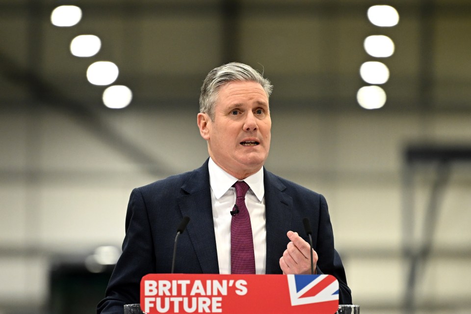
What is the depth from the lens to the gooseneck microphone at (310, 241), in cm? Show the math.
Edge pixels: (304, 218), (313, 273)
Physical size across the line of sight: about 17.4 cm
Size in the image = sqrt((313 - 304)^2 + (273 - 218)^2) = 56 px
Focal length: about 1380 px
Depth = focal length * physical size / size in the image = 1380 * 17.4 / 56 = 428.8 cm
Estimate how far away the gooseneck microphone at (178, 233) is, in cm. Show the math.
Edge pixels: (187, 216), (170, 272)
Physical size across the line of sight: about 18.3 cm
Size in the image = sqrt((187 - 170)^2 + (272 - 216)^2) = 59 px
Depth = focal length * physical size / size in the image = 1380 * 18.3 / 59 = 428.0 cm
